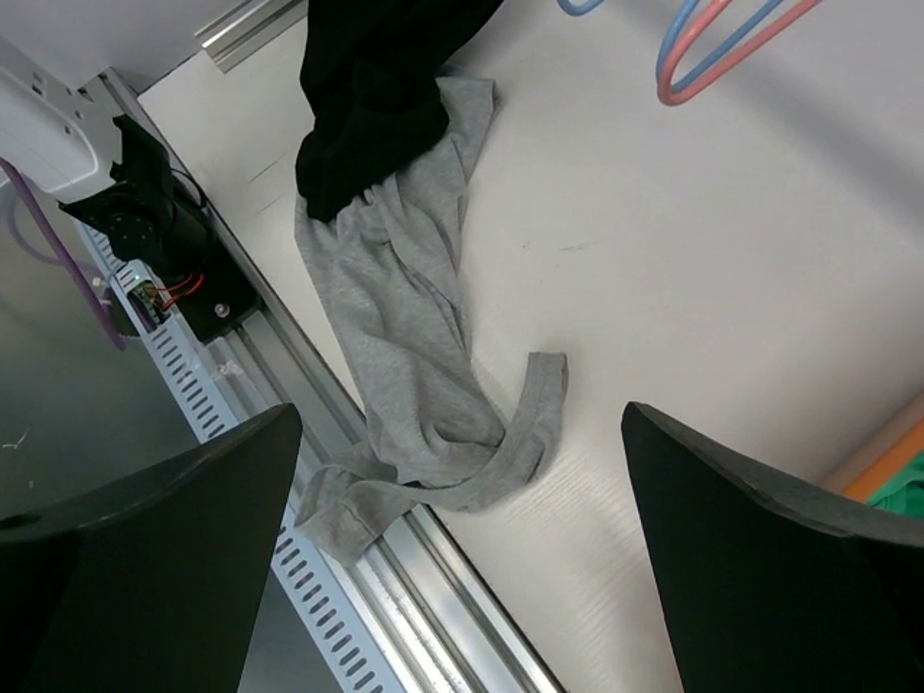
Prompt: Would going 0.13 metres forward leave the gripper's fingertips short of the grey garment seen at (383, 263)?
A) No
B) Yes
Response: B

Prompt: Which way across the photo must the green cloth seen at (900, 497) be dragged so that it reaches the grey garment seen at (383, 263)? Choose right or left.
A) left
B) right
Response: A

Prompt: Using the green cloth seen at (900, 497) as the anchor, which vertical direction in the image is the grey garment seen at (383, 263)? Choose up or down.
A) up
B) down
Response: A

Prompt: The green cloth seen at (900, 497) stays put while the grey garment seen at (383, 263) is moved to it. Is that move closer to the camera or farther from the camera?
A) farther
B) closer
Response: B

